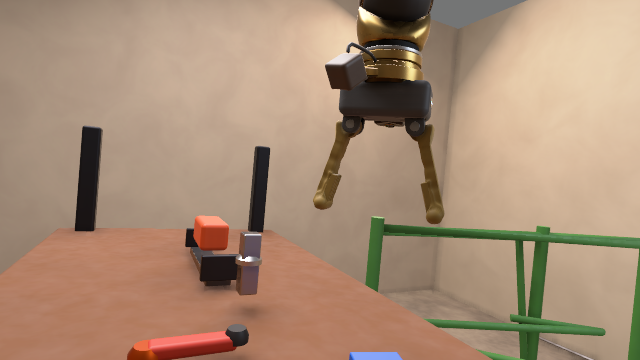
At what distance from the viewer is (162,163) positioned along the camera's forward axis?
2.420 meters

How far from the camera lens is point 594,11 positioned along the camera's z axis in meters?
2.430

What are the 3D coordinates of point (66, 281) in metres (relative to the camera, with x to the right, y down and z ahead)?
(-0.465, 0.186, 0.653)

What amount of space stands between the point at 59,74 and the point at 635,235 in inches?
141.78

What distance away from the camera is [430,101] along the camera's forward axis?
0.337 m

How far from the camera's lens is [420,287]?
3490 mm

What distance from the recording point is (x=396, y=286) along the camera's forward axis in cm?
335.9

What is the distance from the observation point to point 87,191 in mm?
1077

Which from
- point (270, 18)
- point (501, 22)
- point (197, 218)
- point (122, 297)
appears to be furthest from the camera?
point (501, 22)

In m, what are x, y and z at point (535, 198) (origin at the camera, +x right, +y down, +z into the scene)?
(1.637, 0.141, 2.704)

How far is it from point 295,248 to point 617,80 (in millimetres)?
2458

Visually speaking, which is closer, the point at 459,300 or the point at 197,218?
the point at 197,218

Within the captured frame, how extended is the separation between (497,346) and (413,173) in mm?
1563

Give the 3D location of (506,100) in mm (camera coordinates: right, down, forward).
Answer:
(1564, -667, 2985)

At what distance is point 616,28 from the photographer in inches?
90.80

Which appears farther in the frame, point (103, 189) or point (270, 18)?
point (270, 18)

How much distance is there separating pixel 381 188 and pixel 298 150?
876mm

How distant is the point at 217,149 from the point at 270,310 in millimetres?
2123

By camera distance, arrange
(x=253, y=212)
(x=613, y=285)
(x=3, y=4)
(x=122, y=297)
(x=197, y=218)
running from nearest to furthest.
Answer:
(x=122, y=297), (x=197, y=218), (x=253, y=212), (x=3, y=4), (x=613, y=285)

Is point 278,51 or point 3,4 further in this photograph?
point 278,51

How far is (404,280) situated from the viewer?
3.397 metres

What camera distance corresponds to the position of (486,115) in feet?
10.340

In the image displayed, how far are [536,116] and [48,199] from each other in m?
3.419
